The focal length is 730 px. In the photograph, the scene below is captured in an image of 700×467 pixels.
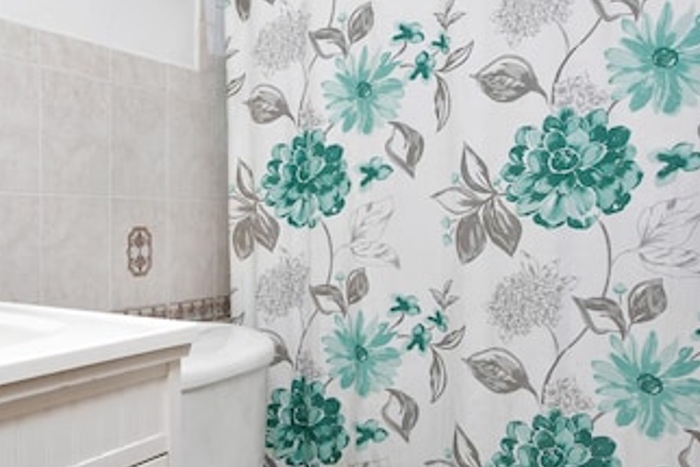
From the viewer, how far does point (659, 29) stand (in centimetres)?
127

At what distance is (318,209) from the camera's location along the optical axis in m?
1.54

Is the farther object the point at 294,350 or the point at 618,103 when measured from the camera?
the point at 294,350

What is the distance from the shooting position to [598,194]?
4.32 ft

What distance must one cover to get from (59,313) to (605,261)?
896 mm

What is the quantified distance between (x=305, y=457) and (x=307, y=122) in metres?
0.71

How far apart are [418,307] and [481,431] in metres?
0.25

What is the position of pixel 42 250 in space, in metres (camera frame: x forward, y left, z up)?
(1.24, 0.55, -0.03)

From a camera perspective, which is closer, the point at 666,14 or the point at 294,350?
the point at 666,14

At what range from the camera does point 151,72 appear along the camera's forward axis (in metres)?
1.50

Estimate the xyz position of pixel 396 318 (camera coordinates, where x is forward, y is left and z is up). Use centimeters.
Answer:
(148, -8, -17)

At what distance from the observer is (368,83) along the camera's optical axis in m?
1.48

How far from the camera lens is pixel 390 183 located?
147cm

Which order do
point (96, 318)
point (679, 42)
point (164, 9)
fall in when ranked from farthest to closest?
point (164, 9) → point (679, 42) → point (96, 318)

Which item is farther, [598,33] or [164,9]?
[164,9]

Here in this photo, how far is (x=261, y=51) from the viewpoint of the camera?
5.22ft

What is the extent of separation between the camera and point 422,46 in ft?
4.71

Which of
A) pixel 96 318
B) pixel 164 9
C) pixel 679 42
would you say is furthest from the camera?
pixel 164 9

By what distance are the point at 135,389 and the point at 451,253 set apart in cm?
74

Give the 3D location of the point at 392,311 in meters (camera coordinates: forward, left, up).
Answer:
(1.48, -0.08, -0.15)

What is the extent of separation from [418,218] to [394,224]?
0.05m

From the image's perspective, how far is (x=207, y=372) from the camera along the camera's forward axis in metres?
1.15

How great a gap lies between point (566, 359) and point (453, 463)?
0.30 m
